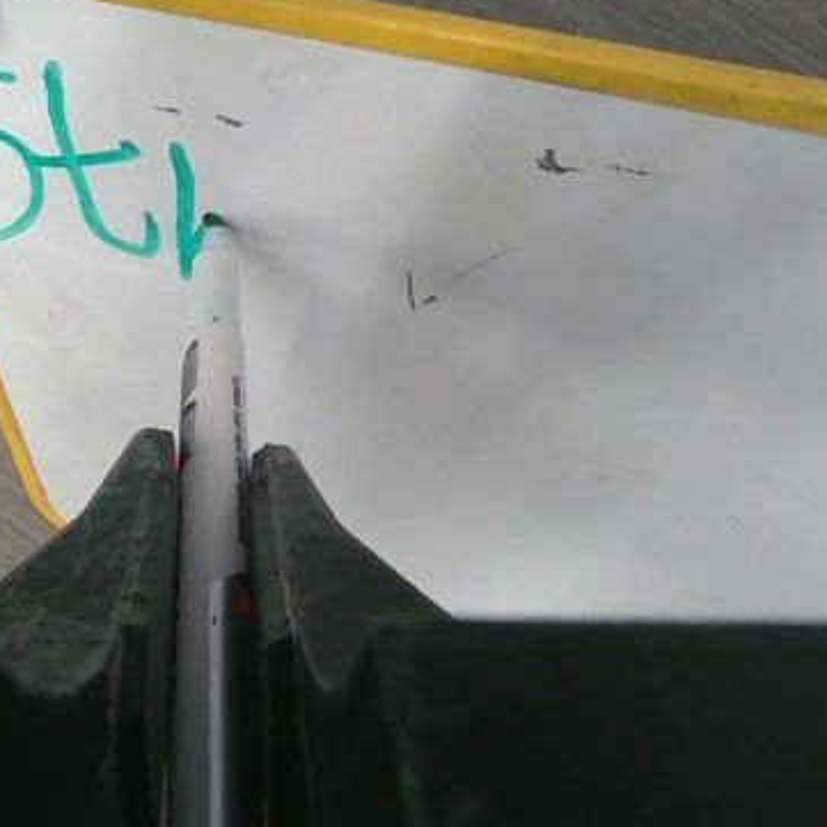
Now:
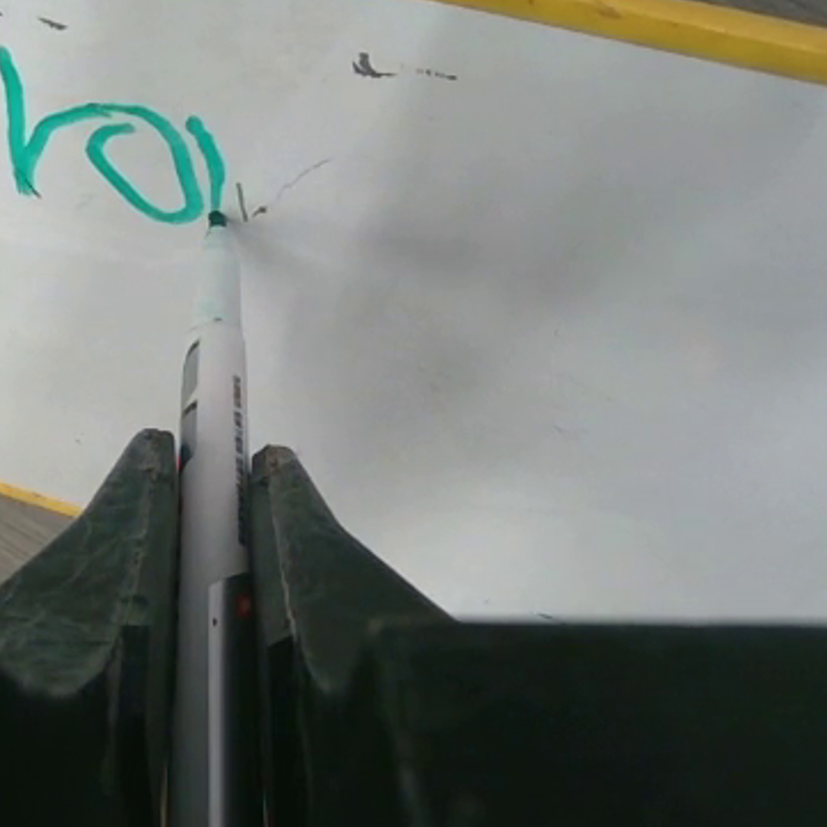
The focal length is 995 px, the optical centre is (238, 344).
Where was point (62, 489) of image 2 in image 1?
hidden
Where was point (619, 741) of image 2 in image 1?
on the gripper
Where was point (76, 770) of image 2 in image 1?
on the gripper
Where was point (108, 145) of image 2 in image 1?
moved
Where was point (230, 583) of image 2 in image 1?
on the gripper
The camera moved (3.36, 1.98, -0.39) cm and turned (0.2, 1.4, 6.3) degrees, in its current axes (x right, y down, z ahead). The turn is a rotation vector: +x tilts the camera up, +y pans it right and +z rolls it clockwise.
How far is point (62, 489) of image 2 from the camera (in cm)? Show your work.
Match in image 1: hidden, so can't triangulate
Depth by eye: about 30.1 cm
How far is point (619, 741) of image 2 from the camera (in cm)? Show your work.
Match in image 1: it moves with the camera, so can't triangulate
Depth by eye: about 3.2 cm
